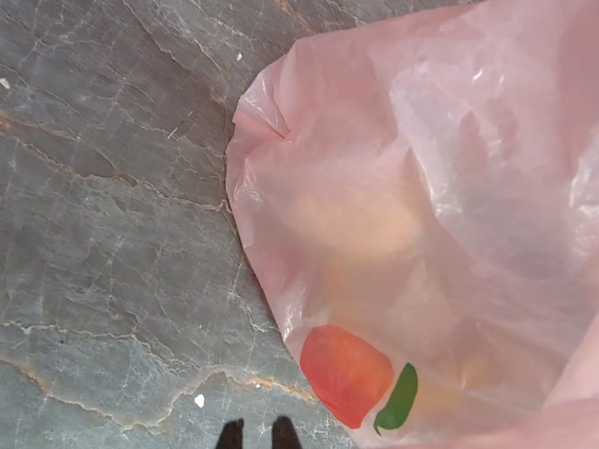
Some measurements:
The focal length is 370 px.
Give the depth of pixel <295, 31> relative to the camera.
Maybe 296 millimetres.
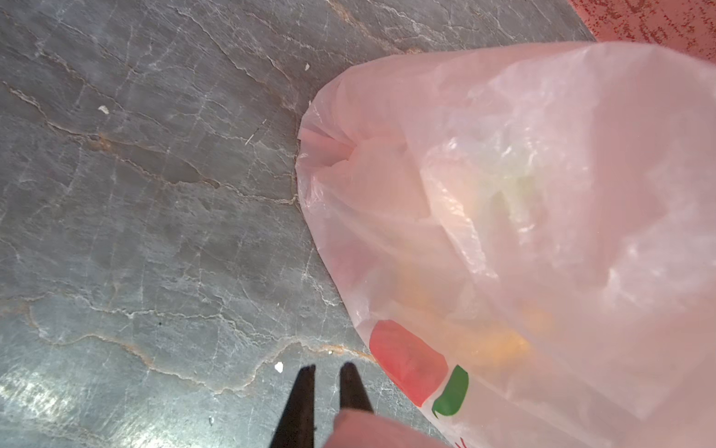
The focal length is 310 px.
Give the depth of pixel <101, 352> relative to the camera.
Maybe 165 millimetres.
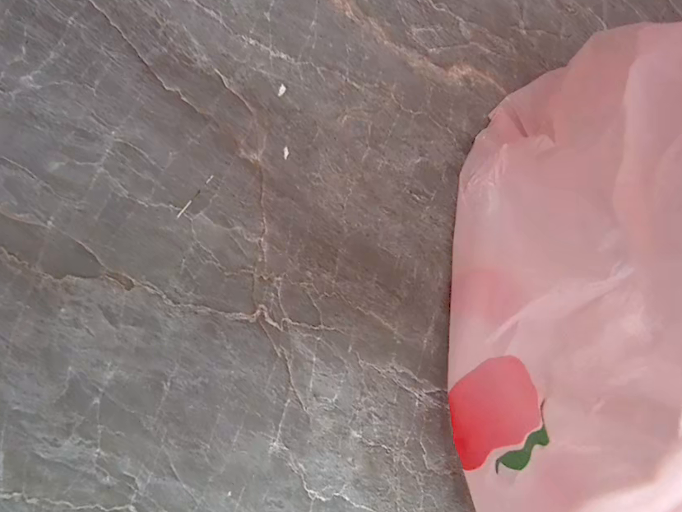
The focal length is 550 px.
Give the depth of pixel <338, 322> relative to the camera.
Maybe 255 millimetres.
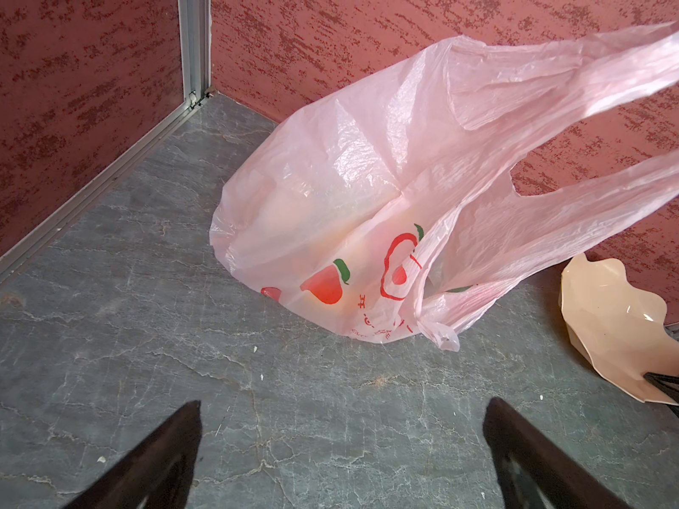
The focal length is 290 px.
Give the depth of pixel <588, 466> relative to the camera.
Maybe 397 millimetres.
